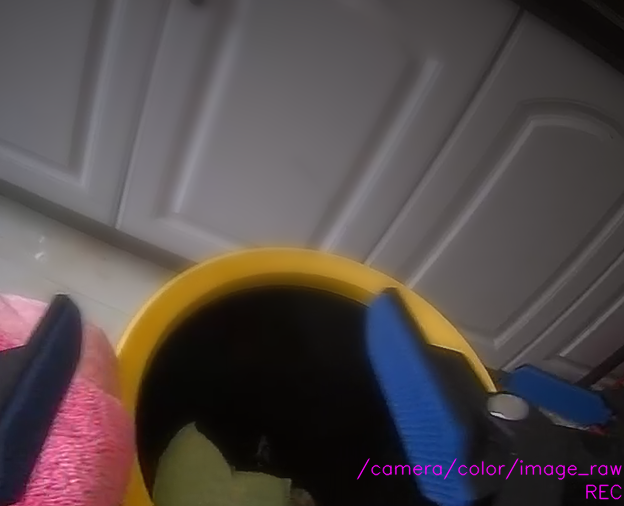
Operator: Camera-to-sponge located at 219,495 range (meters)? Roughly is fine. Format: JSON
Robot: {"estimate_m": 0.37}
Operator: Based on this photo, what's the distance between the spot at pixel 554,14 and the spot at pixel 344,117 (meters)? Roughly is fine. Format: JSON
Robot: {"estimate_m": 0.30}
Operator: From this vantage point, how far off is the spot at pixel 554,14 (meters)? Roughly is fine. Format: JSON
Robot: {"estimate_m": 0.51}
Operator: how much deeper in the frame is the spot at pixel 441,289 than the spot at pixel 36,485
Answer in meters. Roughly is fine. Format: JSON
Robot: {"estimate_m": 0.69}
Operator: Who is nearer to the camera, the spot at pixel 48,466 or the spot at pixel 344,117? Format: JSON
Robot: {"estimate": "spot at pixel 48,466"}
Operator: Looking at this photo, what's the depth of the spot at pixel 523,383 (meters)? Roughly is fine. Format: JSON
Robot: {"estimate_m": 0.26}
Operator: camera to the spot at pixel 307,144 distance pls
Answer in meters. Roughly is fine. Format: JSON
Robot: {"estimate_m": 0.68}
